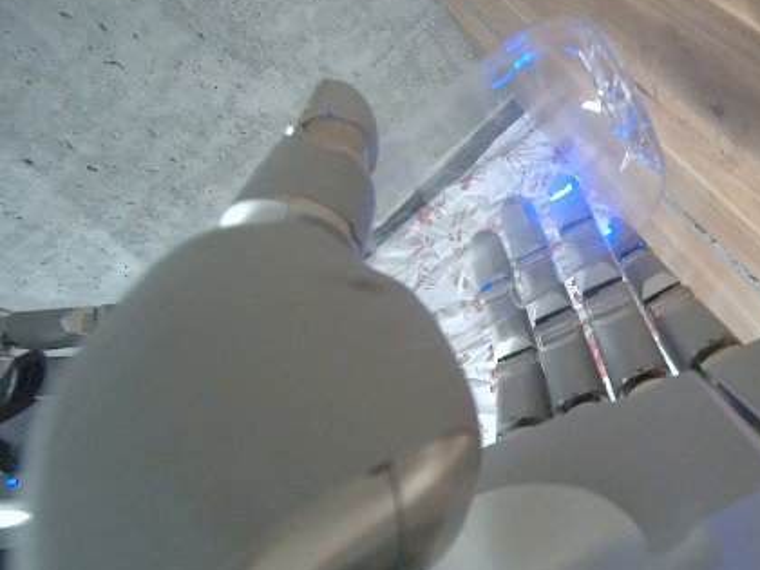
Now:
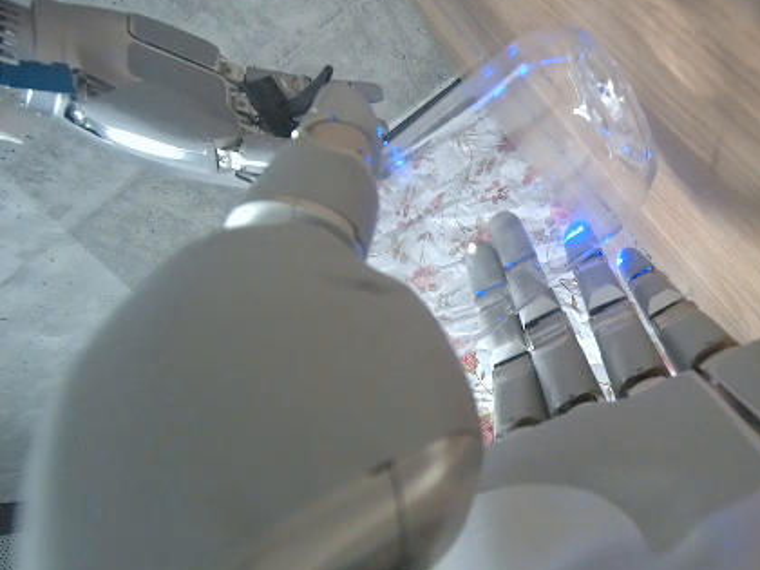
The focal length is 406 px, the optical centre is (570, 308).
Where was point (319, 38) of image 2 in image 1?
[373, 77]
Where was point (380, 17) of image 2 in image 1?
[429, 47]
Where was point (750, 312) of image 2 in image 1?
out of view
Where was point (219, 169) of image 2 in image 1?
hidden
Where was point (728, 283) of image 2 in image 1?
out of view
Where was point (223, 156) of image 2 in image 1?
hidden
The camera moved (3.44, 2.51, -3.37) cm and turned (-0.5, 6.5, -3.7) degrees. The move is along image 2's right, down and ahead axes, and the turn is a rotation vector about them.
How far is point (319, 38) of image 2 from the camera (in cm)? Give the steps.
In image 1: (373, 77)
Lens distortion: small, but non-square pixels can throw off triangulation
Depth ≈ 71.1 cm
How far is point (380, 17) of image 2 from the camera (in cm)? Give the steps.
In image 1: (429, 47)
Lens distortion: small, but non-square pixels can throw off triangulation
Depth ≈ 73.8 cm
